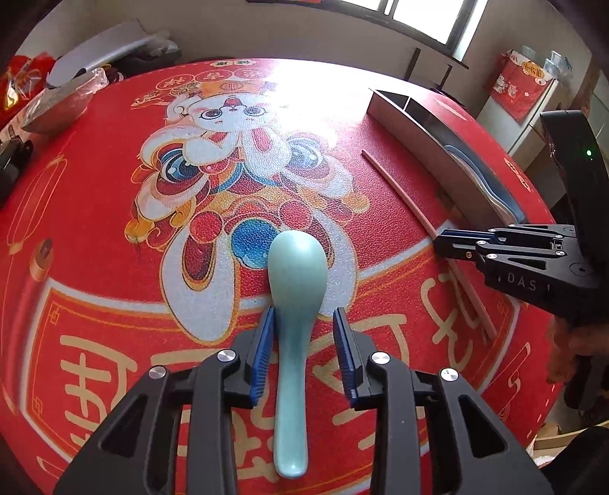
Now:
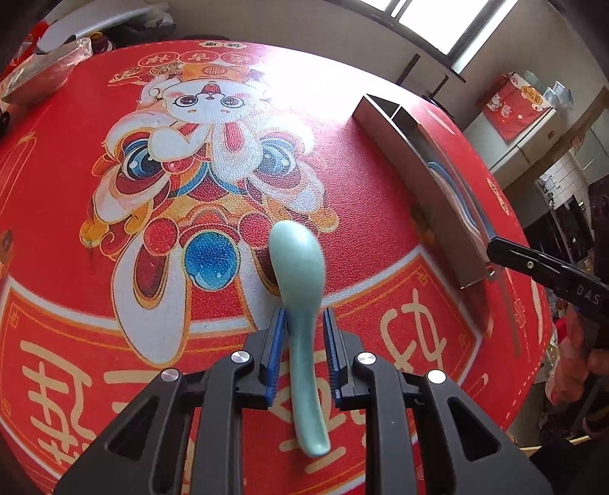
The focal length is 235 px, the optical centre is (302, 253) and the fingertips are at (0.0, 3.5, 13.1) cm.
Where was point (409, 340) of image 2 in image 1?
[450, 307]
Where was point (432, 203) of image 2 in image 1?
[455, 183]
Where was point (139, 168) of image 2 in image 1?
[178, 173]
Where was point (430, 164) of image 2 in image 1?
[448, 147]
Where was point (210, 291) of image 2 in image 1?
[257, 269]
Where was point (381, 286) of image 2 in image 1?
[416, 258]
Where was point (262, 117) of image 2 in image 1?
[284, 121]
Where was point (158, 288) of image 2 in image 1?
[207, 271]
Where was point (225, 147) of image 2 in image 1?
[256, 149]
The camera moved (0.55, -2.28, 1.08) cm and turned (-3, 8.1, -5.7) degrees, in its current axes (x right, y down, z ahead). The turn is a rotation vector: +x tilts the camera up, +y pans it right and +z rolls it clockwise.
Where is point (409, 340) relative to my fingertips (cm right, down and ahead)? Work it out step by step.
Same point in image 1: (450, 307)
Lens distortion: significant, but it mostly cancels in the depth
Corrected for the turn = (450, 307) rotated by (3, -8.1, 5.7) degrees = (401, 302)
Shift in y = 302 - 340 = -38 px
Pixels from centre = 302 - 253 = 49 px
Depth = (focal length * move down - pixels from centre * move ahead) / shift = (235 * (-2.28) - 49 * 1.08) / (-38) = (-535.8 - 52.92) / (-38) = -588.72 / (-38) = 15.5 cm
Right of the camera: about 8.0 cm
Down from the camera: about 6.5 cm
Offset = (right, down, depth) - fingertips = (8.0, 6.5, 15.5) - (0.0, 3.5, 13.1) = (8.0, 3.0, 2.4) cm
Between the fingers? no
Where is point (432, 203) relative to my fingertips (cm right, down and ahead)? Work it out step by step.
Same point in image 1: (455, 183)
Lens distortion: too large to triangulate
Depth: about 21.6 cm
Right of the camera: about 13.7 cm
Down from the camera: about -5.2 cm
Offset = (right, down, depth) - fingertips = (13.7, -5.2, 21.6) - (0.0, 3.5, 13.1) = (13.7, -8.7, 8.5) cm
Between the fingers? no
